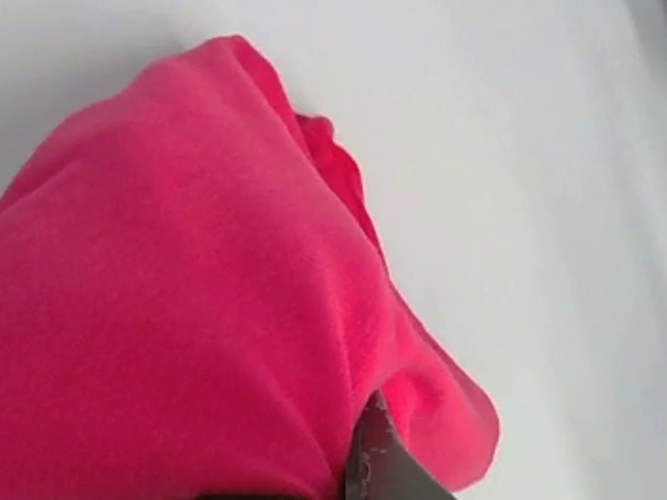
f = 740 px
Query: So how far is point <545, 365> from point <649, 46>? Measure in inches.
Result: 9.0 in
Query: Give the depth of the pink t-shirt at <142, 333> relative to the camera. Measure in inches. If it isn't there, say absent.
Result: 4.0 in
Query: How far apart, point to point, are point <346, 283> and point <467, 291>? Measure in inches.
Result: 10.8 in
